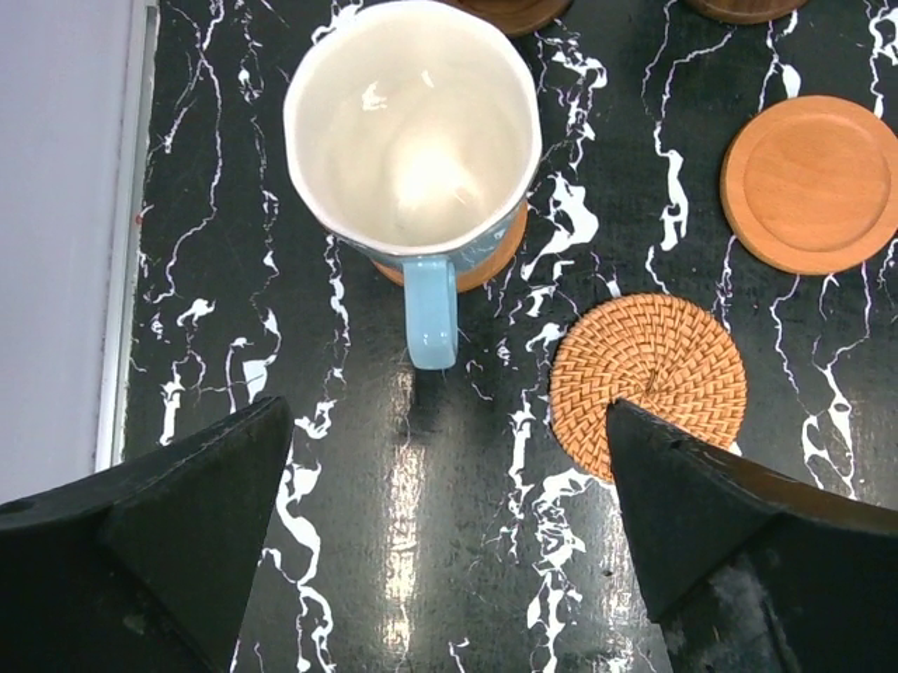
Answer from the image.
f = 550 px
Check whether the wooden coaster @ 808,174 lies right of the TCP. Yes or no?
yes

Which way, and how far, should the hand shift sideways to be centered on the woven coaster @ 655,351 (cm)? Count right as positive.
10

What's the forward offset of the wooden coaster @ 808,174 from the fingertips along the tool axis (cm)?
16

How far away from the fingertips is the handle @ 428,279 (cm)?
5

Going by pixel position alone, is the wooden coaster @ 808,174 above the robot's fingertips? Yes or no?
yes

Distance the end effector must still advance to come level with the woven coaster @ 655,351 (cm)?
9

